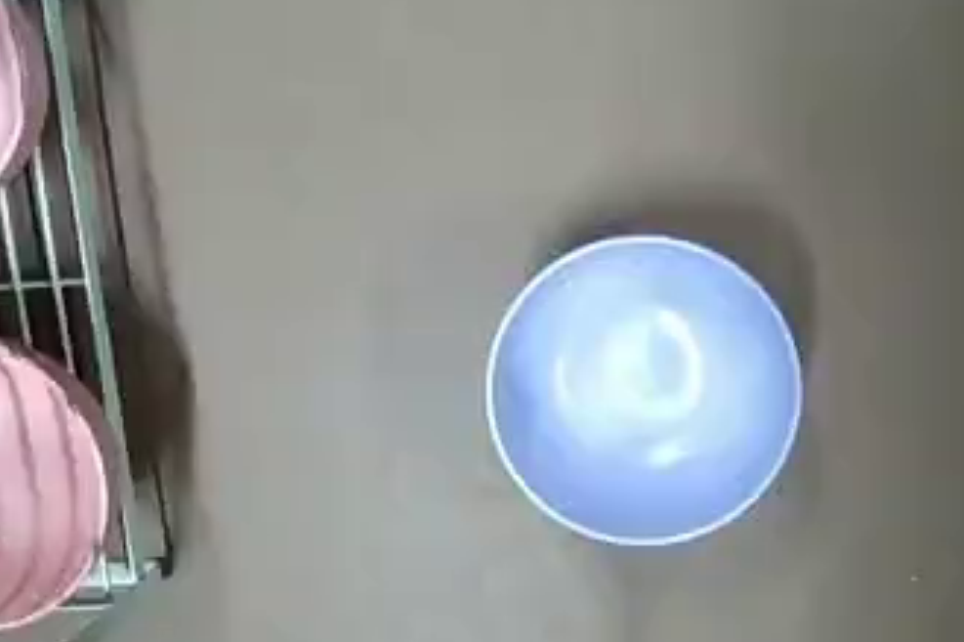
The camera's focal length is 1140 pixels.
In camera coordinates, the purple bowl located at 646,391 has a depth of 21 inches.
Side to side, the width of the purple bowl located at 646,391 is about 5 inches.
